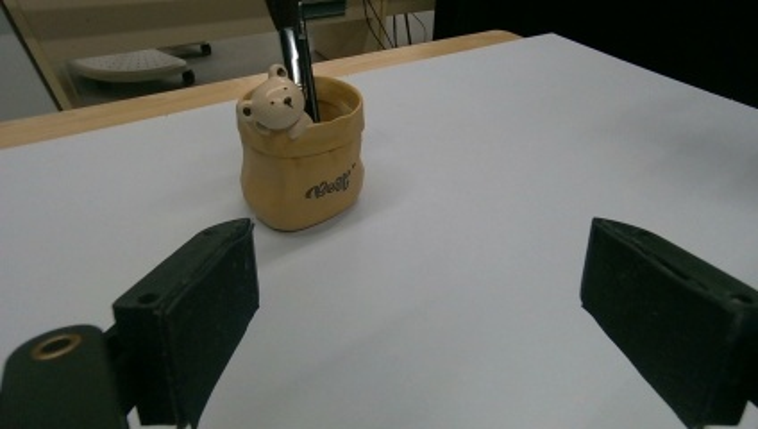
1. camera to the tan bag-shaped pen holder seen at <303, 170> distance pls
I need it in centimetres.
about 23.4 centimetres
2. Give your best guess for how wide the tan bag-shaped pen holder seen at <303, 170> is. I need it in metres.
about 0.074 metres
